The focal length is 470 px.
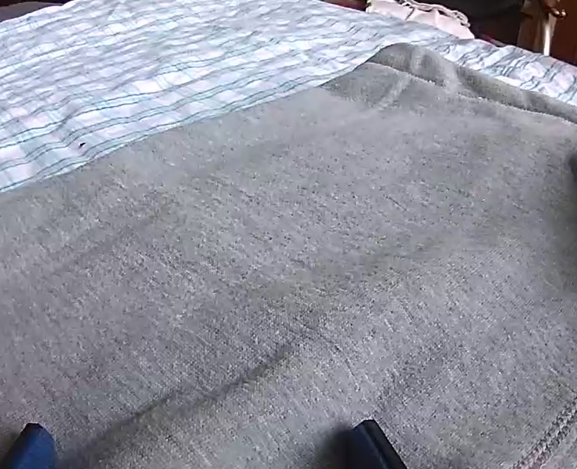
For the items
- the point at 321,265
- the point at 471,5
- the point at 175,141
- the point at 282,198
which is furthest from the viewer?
the point at 471,5

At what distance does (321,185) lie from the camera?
0.196 meters

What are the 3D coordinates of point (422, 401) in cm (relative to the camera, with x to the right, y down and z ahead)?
(3.9, 4.5, 12.0)

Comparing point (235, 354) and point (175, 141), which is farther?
point (175, 141)

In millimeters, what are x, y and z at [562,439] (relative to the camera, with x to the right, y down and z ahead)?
(87, 57, 115)

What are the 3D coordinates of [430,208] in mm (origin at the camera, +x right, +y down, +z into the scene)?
(59, -12, 189)

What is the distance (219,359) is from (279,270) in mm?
40

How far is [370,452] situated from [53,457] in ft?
0.252

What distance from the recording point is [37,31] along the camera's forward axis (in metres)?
0.533

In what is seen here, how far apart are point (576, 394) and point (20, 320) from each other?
7.26 inches

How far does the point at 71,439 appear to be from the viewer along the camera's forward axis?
10.1cm

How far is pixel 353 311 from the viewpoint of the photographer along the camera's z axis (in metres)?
0.141

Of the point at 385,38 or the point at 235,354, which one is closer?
the point at 235,354

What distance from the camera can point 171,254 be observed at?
6.24 inches

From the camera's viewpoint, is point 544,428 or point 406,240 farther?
point 406,240

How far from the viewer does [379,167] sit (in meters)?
0.210

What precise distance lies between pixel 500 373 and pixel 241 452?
8.2cm

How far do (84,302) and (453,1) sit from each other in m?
1.187

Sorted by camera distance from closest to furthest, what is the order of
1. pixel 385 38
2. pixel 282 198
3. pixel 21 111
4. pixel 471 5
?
pixel 282 198
pixel 21 111
pixel 385 38
pixel 471 5

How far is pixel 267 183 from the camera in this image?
194 millimetres

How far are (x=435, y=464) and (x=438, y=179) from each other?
133mm

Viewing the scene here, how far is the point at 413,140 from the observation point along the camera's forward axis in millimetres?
232

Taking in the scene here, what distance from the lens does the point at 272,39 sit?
1.593 feet
